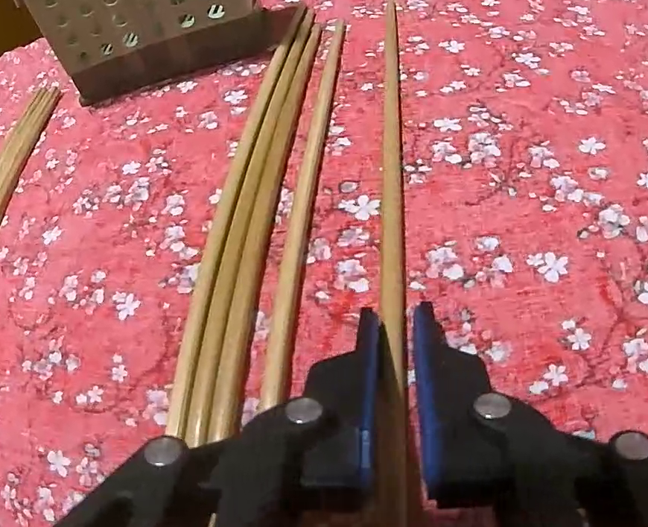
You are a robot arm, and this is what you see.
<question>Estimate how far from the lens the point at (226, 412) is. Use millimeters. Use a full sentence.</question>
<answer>In camera coordinates, the point at (226, 412) has a depth of 127 millimetres.</answer>
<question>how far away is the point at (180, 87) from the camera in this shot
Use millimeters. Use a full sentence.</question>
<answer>The z-distance from the camera to the point at (180, 87) is 236 millimetres.</answer>
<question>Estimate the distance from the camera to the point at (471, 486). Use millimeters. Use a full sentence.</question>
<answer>The distance between the lens and the point at (471, 486) is 67 millimetres.</answer>
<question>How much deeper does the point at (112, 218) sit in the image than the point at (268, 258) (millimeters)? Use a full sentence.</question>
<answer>From the camera, the point at (112, 218) is more distant than the point at (268, 258) by 28 millimetres.</answer>
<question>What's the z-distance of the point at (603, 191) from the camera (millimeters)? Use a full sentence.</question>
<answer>The distance from the camera to the point at (603, 191) is 140 millimetres.</answer>
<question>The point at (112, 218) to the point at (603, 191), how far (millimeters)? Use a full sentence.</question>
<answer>Going straight from the point at (112, 218) to the point at (603, 191) covers 198 millimetres.</answer>
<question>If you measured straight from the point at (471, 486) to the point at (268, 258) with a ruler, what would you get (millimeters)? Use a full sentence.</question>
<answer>distance from the point at (471, 486) to the point at (268, 258) is roughly 107 millimetres</answer>
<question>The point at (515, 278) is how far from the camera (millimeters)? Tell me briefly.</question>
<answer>The depth of the point at (515, 278) is 132 millimetres.</answer>
